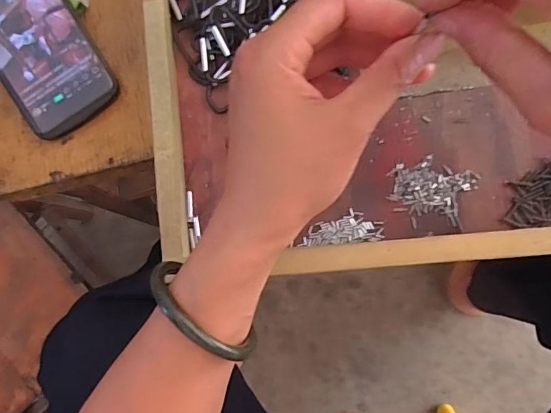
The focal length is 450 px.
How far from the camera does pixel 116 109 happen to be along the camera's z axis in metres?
0.352

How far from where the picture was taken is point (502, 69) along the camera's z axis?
0.194 meters

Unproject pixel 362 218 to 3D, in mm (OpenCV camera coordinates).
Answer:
(58, 9, 324)

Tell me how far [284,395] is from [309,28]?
68.5 centimetres

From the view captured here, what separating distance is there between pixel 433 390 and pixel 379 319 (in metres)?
0.141

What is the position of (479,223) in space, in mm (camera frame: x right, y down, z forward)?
(134, 13, 324)

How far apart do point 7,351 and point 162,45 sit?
43.7cm

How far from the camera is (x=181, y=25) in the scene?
1.111 ft

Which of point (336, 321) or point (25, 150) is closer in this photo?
point (25, 150)

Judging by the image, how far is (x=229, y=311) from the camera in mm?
222

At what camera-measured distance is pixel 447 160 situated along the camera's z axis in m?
0.329

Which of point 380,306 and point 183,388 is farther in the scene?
point 380,306

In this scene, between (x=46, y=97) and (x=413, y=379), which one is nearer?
(x=46, y=97)

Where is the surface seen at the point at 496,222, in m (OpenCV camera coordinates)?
(0.143, 0.012, 0.322)

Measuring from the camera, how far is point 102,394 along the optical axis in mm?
245

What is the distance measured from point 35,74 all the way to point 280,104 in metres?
0.244

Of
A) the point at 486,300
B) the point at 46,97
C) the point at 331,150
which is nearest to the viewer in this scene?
the point at 331,150

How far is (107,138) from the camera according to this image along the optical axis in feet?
1.137

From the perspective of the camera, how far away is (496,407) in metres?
0.796

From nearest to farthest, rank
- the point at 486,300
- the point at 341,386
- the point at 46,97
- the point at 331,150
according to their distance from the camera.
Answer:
the point at 331,150 < the point at 46,97 < the point at 486,300 < the point at 341,386

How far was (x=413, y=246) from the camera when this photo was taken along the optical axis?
0.297 meters

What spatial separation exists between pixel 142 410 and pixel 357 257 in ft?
0.524

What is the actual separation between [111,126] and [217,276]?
19.7cm
